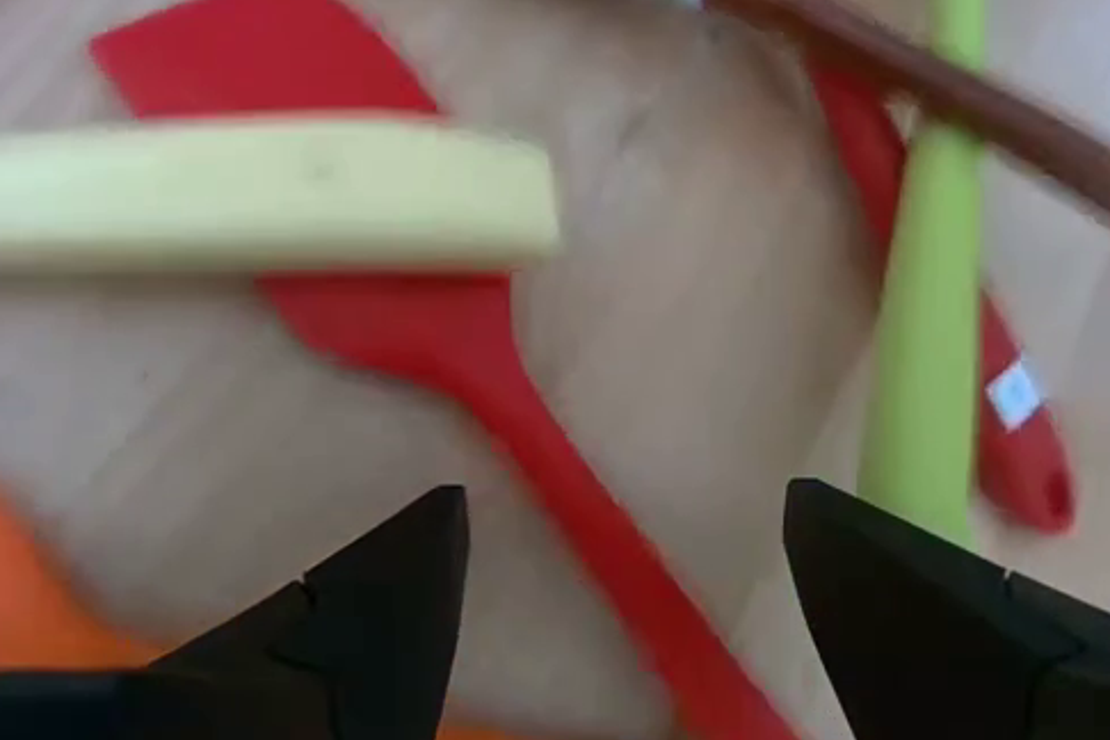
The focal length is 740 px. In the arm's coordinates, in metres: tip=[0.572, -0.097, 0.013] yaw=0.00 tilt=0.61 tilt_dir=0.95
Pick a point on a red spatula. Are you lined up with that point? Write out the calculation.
Red spatula: pixel (432, 302)
Spot straight below the gripper: (600, 505)
Error right in the image: about -0.028 m
Error up in the image: about 0.030 m
Image right, in the arm's axes = (cos(yaw), sin(yaw)) = (cos(0.00), sin(0.00)) = (1.000, 0.000)
Image up, in the arm's axes = (-sin(yaw), cos(yaw)) = (0.000, 1.000)
Move = error right * image right + error up * image up = -0.028 * (1.000, 0.000) + 0.030 * (0.000, 1.000) = (-0.028, 0.030) m
Goal = tip + move = (0.572, -0.097) + (-0.028, 0.030) = (0.544, -0.067) m
Length of the move = sqrt((-0.028)^2 + 0.030^2) = 0.041 m
Lined up (within 0.02 m)? 0.041 >= 0.02, so no
